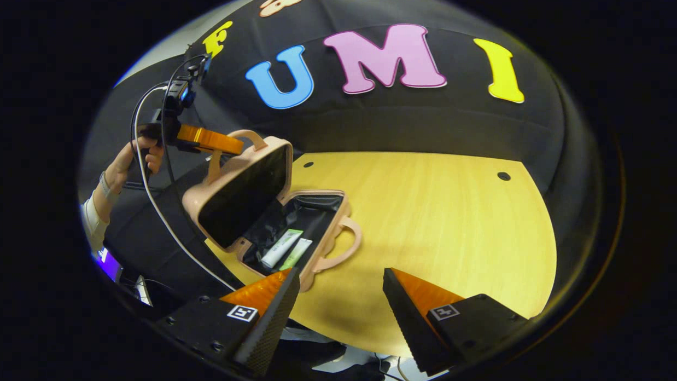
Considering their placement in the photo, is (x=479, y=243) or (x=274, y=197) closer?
(x=479, y=243)

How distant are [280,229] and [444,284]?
1.534 ft

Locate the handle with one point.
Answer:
(247,138)

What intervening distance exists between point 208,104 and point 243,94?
0.195 meters

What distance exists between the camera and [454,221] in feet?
1.162

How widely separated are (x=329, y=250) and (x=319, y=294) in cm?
11.9

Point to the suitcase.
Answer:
(269,212)

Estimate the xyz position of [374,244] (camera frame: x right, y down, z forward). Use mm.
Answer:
(85, 144, 381)

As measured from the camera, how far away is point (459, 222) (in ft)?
1.138

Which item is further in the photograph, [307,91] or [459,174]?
[307,91]

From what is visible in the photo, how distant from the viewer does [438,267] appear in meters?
0.276

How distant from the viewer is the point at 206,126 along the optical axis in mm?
604

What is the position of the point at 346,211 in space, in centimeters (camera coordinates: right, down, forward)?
(2.1, 6.1, 44.4)

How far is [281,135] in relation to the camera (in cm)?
85.6

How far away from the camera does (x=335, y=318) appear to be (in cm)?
24.6

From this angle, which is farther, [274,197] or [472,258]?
[274,197]

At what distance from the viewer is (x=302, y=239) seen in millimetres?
436

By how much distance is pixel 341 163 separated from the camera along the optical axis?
772 mm

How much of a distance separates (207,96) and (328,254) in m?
0.960
